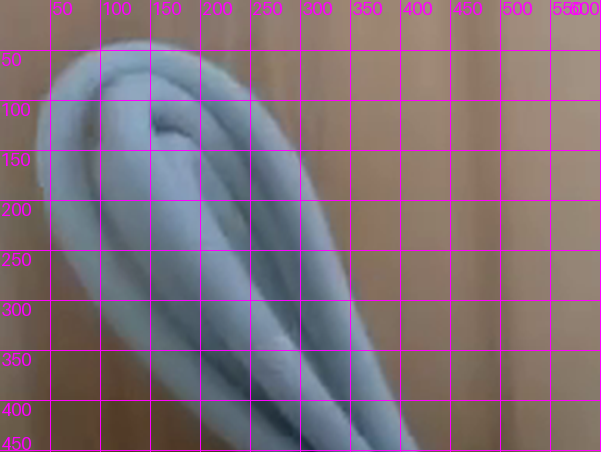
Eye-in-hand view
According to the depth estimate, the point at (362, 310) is 4.5 inches from the camera.
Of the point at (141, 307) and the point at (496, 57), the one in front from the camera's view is the point at (141, 307).
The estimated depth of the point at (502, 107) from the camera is 4.6 inches.
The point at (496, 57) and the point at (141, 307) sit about 2.0 inches from each other.
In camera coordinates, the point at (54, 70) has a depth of 4.2 inches.
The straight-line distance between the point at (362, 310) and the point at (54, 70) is 1.6 inches.
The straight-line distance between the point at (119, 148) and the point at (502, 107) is 1.8 inches.
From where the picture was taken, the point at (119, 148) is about 3.8 inches away.
